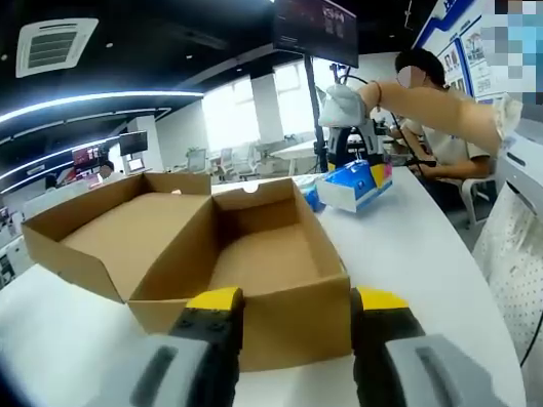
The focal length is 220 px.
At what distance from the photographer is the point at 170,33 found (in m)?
1.983

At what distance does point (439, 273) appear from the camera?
0.626 feet

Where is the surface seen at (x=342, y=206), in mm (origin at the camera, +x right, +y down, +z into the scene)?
(129, 6, 382)

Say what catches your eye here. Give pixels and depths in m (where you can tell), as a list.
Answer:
- white table [431,265]: 0.210 m
- open box [226,254]: 0.353 m
- dark monitor [315,22]: 0.670 m
- square air vent [54,45]

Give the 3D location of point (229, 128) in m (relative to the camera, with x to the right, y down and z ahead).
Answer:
(-1.037, -1.784, 4.941)

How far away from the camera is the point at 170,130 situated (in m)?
5.406

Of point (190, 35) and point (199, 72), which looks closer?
point (190, 35)

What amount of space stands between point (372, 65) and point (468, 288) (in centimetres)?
448.1

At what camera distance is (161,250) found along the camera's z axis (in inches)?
7.71

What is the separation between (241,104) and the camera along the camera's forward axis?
465.7cm

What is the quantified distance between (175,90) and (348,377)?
5.164 m

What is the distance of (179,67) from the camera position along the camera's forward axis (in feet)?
10.293

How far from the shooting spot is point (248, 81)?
4.469m

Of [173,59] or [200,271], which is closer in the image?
[200,271]

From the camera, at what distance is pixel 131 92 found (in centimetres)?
316.4

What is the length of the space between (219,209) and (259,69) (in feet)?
15.741

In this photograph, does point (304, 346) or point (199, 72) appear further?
point (199, 72)

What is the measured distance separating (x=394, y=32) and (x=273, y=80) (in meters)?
2.785
